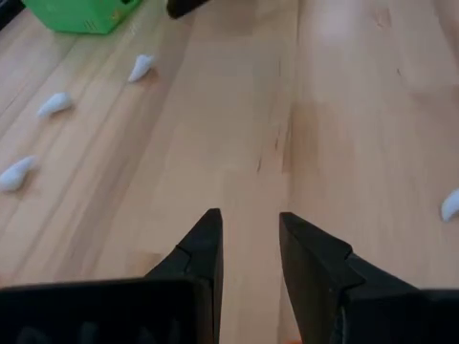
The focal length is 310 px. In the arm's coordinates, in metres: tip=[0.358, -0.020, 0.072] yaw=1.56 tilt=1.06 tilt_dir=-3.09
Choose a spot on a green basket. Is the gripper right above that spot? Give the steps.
Green basket: pixel (68, 15)
Spot straight below the gripper: (274, 300)
Gap right in the picture ≈ -0.206 m
Gap up in the picture ≈ 0.305 m
Picture right, in the arm's axes = (cos(yaw), sin(yaw)) = (cos(1.56), sin(1.56)) = (0.011, 1.000)
Picture up, in the arm's axes = (-sin(yaw), cos(yaw)) = (-1.000, 0.011)
Move = gap right * picture right + gap up * picture up = -0.206 * (0.011, 1.000) + 0.305 * (-1.000, 0.011) = (-0.307, -0.203) m
Goal = tip + move = (0.358, -0.020) + (-0.307, -0.203) = (0.051, -0.223) m
Distance to move = sqrt((-0.307)^2 + (-0.203)^2) = 0.368 m
Lined up (within 0.02 m)? 0.368 >= 0.02, so no
